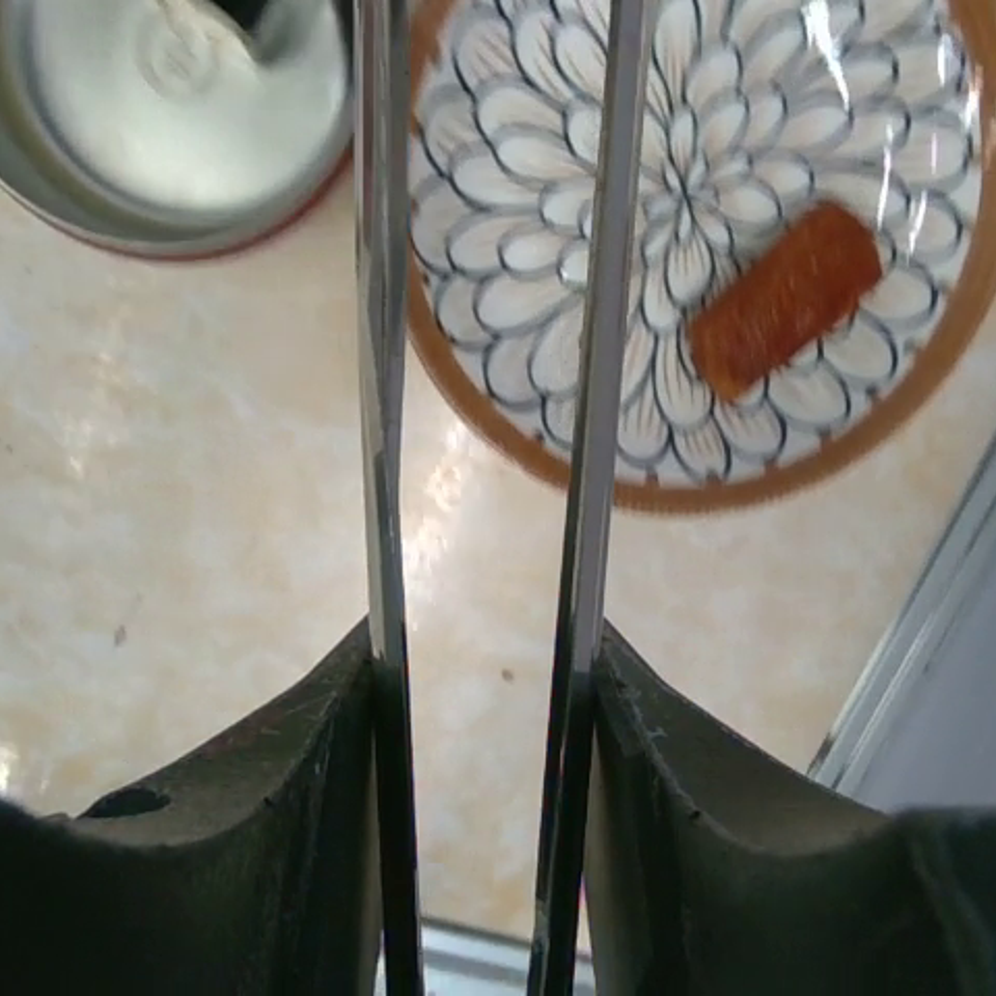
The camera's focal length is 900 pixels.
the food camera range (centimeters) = 29.6
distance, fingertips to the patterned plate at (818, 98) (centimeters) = 23.4
